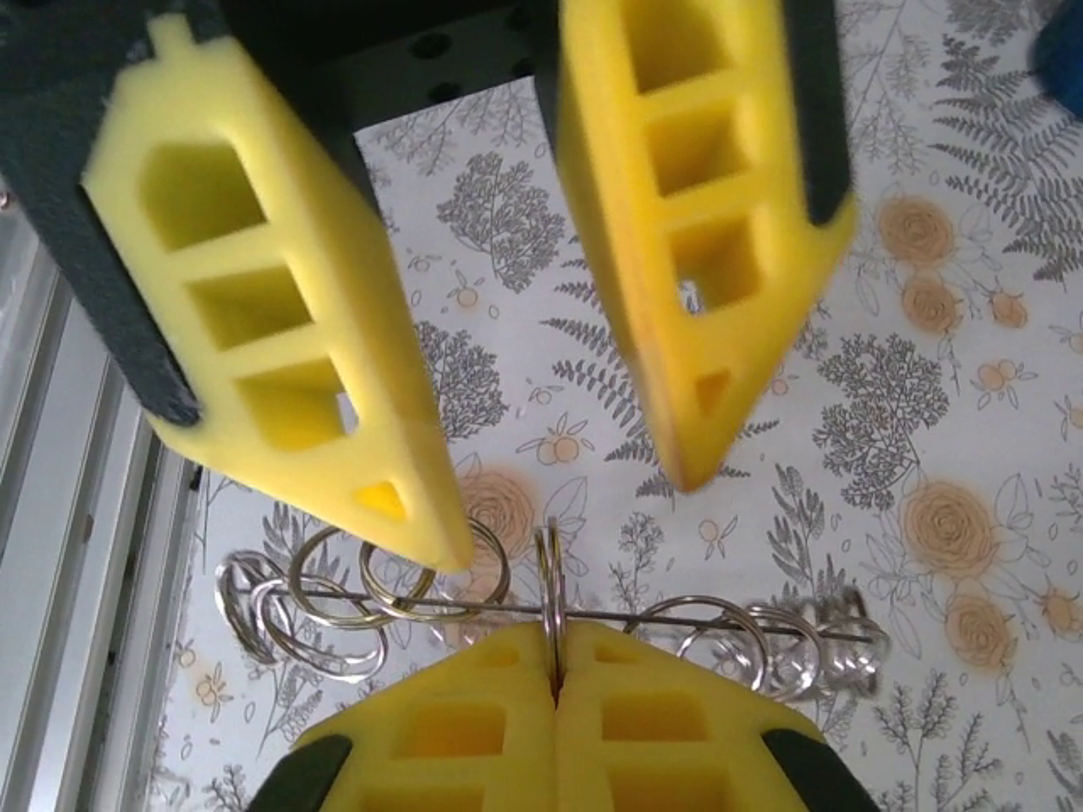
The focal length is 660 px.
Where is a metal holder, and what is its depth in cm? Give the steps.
Location: (796, 652)
Opposite edges: (215, 590), (876, 623)
Apparent size = sqrt((876 - 215)^2 + (623 - 590)^2) = 662 px
Real size: about 25.2 cm
Distance from the camera = focal length * real size / apparent size = 660 * 25.2 / 662 = 25.1 cm
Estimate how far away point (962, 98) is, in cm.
35.6
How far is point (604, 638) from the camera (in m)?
0.083
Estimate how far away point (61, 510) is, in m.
0.254
